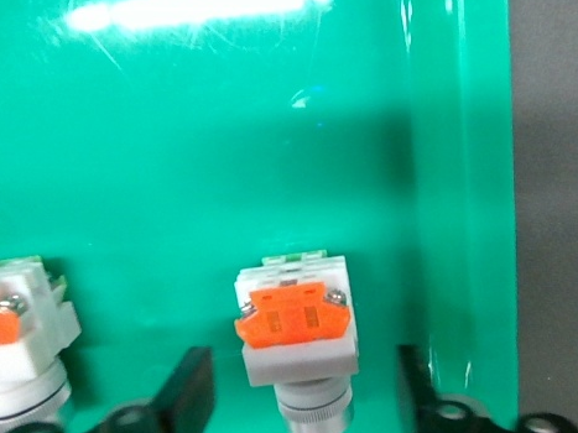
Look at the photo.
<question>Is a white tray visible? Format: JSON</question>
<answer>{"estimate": false}</answer>
<question>Locate a green tray and estimate the distance from the camera (cm). Format: JSON</question>
<answer>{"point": [246, 92], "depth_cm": 16.2}</answer>
